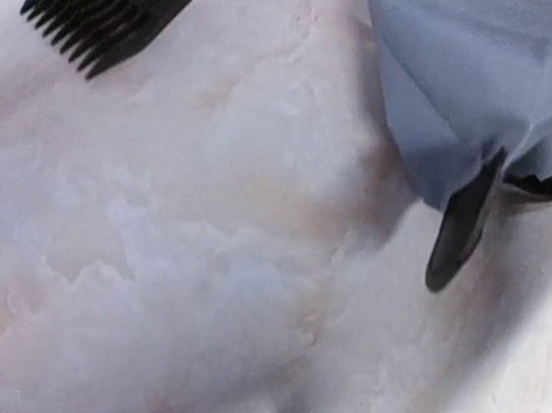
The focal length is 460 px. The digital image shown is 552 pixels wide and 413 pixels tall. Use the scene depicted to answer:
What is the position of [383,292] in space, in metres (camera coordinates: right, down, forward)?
(0.034, 0.027, 0.141)

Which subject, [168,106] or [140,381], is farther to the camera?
[168,106]

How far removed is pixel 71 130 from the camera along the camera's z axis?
0.127 meters

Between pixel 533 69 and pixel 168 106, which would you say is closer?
pixel 533 69

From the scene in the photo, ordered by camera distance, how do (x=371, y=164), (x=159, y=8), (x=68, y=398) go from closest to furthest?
(x=68, y=398), (x=159, y=8), (x=371, y=164)

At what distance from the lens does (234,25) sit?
0.494ft

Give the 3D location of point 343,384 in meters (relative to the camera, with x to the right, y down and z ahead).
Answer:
(0.020, 0.054, 0.130)

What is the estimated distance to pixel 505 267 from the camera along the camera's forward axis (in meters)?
0.158

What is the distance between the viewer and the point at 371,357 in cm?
13.5

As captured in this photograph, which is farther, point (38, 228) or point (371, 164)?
point (371, 164)

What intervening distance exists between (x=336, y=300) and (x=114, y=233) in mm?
68

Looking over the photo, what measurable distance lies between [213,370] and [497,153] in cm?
9.8

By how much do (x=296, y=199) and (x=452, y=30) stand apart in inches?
2.79

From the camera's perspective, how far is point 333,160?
148mm

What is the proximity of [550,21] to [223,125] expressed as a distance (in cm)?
11.0

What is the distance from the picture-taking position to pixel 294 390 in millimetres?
126

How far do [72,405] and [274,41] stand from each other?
130 mm

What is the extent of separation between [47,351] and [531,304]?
6.66 inches

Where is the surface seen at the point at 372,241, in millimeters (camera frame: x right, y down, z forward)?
(31, 11, 144)

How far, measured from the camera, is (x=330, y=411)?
0.127 metres

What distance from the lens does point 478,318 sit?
149mm

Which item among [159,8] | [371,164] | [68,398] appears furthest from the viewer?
[371,164]

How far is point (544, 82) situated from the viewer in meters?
0.110
